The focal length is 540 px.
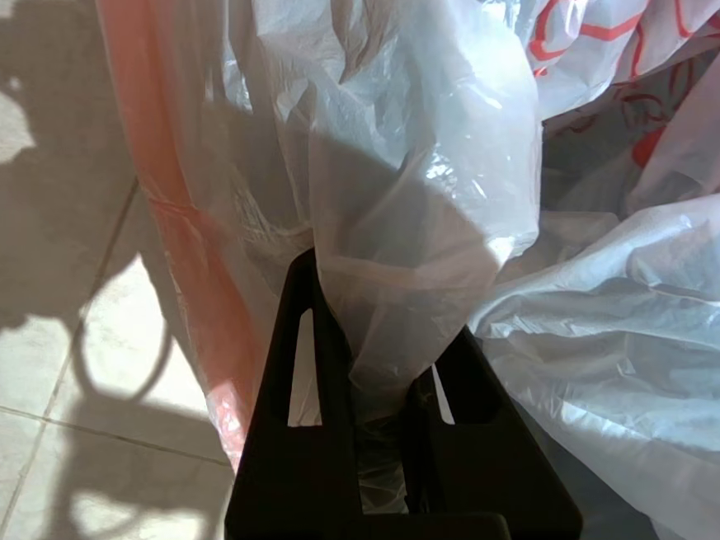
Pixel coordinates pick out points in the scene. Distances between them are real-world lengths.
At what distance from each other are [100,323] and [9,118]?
138 mm

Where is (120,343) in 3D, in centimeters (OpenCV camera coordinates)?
(-16.5, 5.0, 35.4)

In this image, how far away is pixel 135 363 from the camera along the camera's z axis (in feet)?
1.182

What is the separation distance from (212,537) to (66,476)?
12.2 cm

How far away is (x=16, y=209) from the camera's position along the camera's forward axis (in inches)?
12.39

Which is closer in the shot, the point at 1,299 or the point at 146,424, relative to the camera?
the point at 1,299

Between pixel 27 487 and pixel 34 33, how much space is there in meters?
0.298

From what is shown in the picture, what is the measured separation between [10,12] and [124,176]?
10.7cm

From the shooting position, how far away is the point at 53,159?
31.6 centimetres

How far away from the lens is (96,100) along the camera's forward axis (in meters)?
0.318

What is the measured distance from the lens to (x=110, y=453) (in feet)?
1.201

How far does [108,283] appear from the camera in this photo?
13.51 inches

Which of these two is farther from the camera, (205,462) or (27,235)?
(205,462)

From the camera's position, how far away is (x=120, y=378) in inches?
14.13

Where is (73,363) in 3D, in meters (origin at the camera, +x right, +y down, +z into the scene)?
(-0.194, 0.063, 0.346)

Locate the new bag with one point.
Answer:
(410, 190)

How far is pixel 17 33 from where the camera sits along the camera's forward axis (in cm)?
29.5

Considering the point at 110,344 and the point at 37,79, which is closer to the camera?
the point at 37,79
